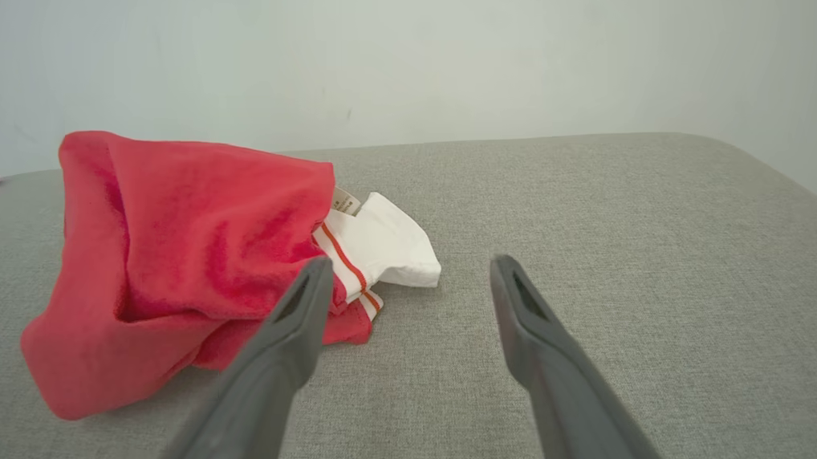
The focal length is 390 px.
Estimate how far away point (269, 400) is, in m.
0.072
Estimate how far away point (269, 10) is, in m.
0.552
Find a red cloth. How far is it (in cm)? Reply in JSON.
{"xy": [194, 214], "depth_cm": 19.0}
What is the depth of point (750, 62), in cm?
57.8
